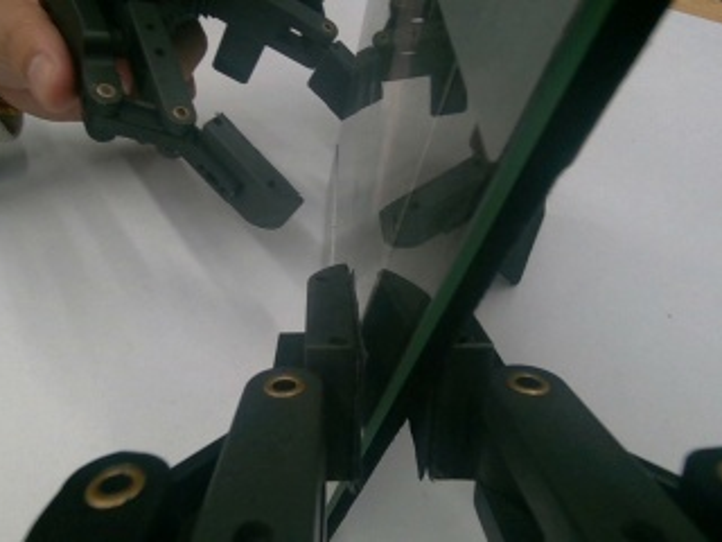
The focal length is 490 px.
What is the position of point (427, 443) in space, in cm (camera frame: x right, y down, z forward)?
(1.0, 2.7, 7.9)

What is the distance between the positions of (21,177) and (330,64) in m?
0.187

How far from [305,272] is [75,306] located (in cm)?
9.8

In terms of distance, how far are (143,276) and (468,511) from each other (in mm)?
157

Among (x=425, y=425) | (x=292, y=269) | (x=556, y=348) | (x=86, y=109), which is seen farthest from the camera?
(x=292, y=269)

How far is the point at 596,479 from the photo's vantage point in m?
0.054

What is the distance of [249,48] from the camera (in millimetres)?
206

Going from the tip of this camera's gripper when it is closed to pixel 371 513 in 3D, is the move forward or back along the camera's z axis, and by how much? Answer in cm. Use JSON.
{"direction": "forward", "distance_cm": 3.0}

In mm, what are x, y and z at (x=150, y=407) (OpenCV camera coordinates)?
(-74, 48, 167)

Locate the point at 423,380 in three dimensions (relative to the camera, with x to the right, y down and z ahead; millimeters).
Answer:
(9, 17, 77)

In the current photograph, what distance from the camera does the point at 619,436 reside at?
157 millimetres

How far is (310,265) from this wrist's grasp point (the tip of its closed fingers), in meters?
0.101

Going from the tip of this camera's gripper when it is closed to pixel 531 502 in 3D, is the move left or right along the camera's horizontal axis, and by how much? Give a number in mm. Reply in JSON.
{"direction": "right", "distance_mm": 17}

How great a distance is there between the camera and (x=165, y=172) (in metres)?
0.260

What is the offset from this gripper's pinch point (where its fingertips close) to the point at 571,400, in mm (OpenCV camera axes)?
(26, 11, -45)

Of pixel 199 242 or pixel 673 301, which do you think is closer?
pixel 673 301

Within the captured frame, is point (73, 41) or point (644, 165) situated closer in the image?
point (73, 41)

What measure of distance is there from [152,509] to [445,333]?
0.133 ft

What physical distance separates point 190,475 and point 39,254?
208mm

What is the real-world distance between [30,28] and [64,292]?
10.4 centimetres

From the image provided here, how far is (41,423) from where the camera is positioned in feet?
0.538

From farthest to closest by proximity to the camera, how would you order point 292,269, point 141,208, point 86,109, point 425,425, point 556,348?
point 141,208
point 292,269
point 556,348
point 86,109
point 425,425

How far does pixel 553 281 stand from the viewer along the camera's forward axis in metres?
0.199

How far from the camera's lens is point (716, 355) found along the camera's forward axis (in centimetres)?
17.5

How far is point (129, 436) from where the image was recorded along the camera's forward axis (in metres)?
0.160

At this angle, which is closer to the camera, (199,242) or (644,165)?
(199,242)

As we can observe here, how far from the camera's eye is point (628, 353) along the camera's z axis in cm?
17.7
